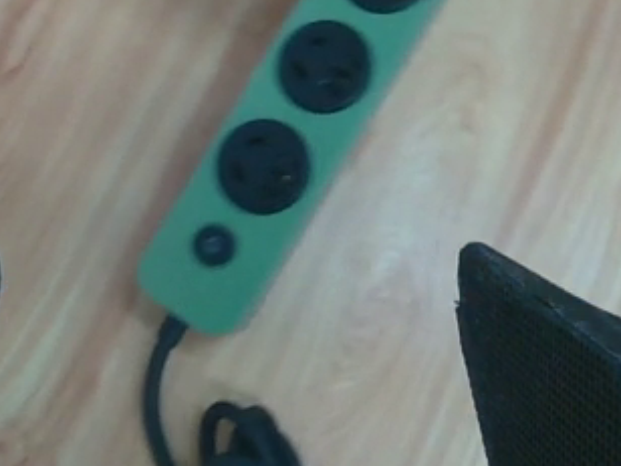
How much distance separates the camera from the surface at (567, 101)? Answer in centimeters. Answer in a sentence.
The distance between the lens and the surface at (567, 101) is 37.1 centimeters.

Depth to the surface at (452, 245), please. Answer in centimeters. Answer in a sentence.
The depth of the surface at (452, 245) is 35.1 centimeters.

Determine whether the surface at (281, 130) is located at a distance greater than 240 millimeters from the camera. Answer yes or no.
yes

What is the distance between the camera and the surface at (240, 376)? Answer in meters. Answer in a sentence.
From the viewpoint of this photo, the surface at (240, 376) is 0.328 meters away.

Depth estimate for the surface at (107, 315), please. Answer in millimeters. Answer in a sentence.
The surface at (107, 315) lies at roughly 323 millimeters from the camera.

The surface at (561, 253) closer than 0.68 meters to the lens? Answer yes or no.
yes

